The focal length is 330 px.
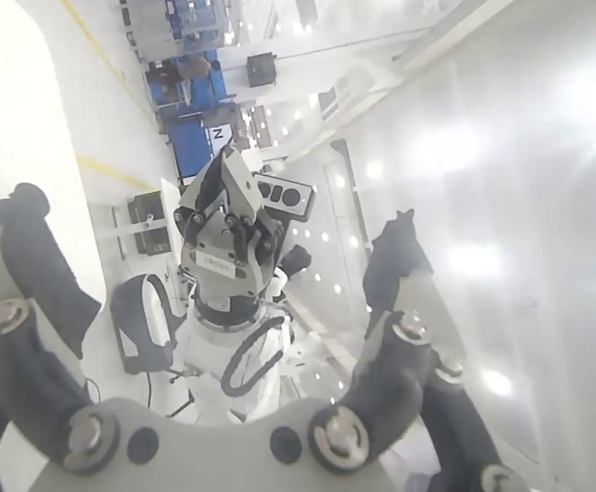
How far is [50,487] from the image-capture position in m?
0.06

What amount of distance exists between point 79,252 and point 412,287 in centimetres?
58.2

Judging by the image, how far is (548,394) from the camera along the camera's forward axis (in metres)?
3.90

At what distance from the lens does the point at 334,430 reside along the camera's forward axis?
70mm

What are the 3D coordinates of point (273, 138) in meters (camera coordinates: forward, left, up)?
(7.131, 0.591, 2.395)

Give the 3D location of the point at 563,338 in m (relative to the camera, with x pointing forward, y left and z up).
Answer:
(3.568, -2.178, -0.743)

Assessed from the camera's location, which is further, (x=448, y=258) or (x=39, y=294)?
(x=448, y=258)

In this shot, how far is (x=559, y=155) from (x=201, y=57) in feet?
15.23

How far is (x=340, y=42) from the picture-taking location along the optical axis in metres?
4.31

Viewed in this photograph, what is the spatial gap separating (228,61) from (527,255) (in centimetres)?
462.9

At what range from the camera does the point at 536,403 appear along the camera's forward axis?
4.05 meters

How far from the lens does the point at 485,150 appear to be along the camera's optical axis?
142.46 inches

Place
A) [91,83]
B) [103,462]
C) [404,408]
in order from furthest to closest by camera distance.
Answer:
[91,83] > [404,408] > [103,462]

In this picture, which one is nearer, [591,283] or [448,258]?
[591,283]

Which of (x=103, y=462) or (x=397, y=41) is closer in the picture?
(x=103, y=462)

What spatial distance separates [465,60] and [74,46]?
12.697 ft

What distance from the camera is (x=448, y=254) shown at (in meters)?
4.60

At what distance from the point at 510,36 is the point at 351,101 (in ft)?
7.34

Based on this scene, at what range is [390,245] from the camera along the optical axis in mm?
116

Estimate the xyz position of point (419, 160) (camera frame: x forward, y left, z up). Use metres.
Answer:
(4.588, -1.469, 1.126)

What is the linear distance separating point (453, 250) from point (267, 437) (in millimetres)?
4801

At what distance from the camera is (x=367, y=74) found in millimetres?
4559

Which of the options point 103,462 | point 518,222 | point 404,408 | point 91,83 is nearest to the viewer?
point 103,462
